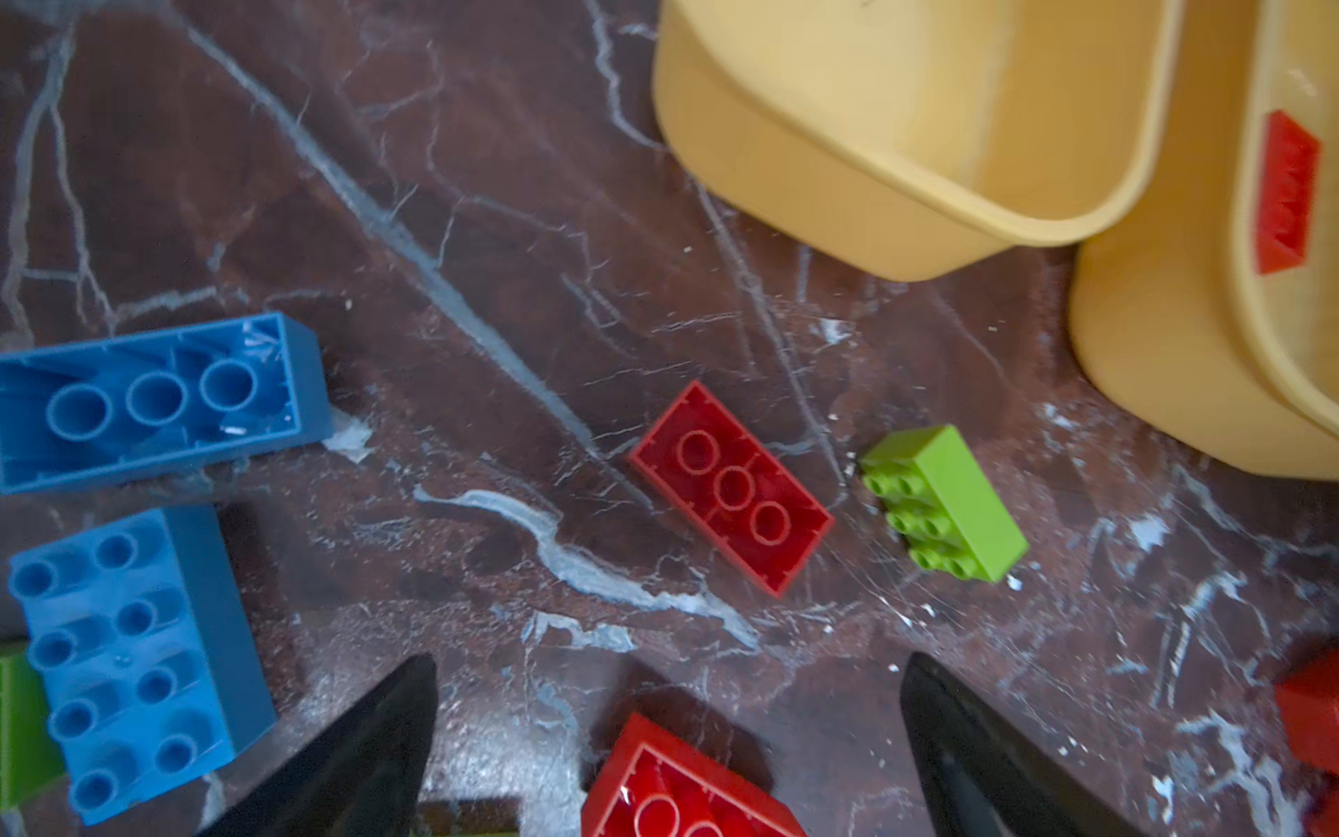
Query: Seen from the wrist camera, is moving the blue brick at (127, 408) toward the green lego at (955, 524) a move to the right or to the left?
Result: Right
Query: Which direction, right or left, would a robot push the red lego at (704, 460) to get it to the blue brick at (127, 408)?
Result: Left
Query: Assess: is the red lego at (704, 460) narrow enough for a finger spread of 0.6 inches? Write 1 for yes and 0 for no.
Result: 0
